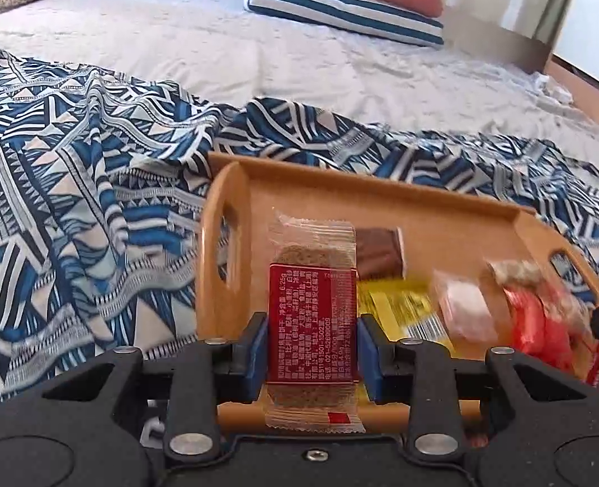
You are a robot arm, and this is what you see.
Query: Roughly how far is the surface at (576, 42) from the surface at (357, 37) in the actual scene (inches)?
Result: Roughly 35.6 inches.
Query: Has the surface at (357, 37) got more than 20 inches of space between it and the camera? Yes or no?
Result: Yes.
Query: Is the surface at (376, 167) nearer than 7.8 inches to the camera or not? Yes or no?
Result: No.
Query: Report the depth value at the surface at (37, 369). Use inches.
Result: Roughly 7.5 inches.
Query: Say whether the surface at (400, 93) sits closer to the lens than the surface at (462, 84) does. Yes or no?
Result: Yes.
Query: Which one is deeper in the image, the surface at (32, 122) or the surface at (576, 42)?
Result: The surface at (576, 42).
